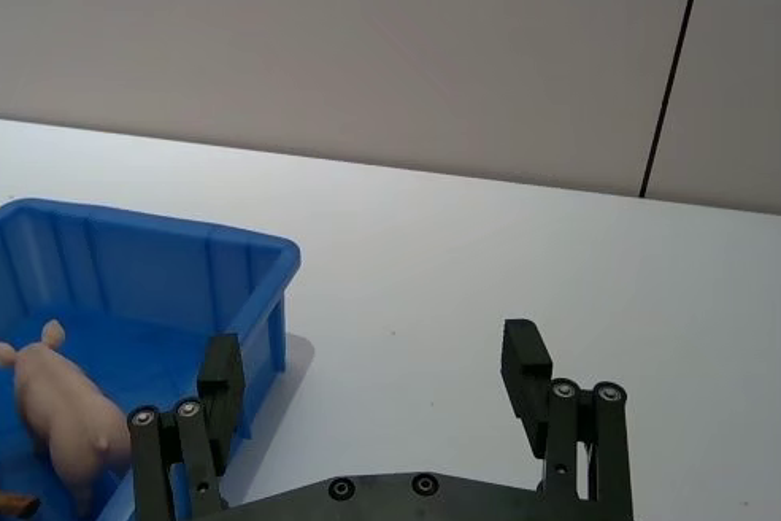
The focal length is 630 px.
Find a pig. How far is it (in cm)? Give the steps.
Location: (73, 423)
Opposite edges: (31, 435), (101, 391)
Span in the image = sqrt((101 - 31)^2 + (435 - 391)^2) = 83 px
Physical span ≈ 3.3 cm
Depth = focal length * physical span / span in the image = 630 * 3.3 / 83 = 25.0 cm
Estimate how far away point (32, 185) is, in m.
0.522
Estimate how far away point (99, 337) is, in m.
0.358
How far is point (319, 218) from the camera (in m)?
0.482
